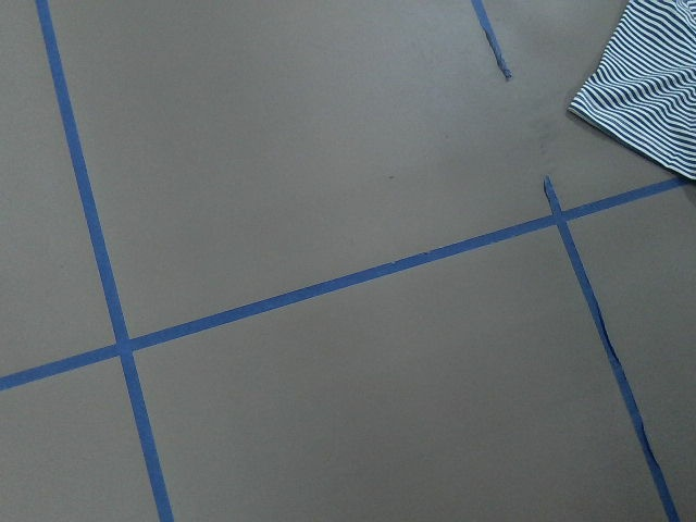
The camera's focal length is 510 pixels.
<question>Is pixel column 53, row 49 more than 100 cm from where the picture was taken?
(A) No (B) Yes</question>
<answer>(A) No</answer>
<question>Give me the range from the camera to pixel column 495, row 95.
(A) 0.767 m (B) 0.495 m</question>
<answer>(B) 0.495 m</answer>
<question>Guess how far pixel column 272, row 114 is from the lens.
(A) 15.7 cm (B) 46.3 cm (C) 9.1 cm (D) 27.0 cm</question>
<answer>(B) 46.3 cm</answer>
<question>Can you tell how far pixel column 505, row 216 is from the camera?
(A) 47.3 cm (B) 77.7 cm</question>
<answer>(A) 47.3 cm</answer>
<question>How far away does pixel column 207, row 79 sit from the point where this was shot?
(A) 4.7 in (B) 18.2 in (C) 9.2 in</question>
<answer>(B) 18.2 in</answer>
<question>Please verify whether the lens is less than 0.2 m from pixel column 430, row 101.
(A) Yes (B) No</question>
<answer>(B) No</answer>
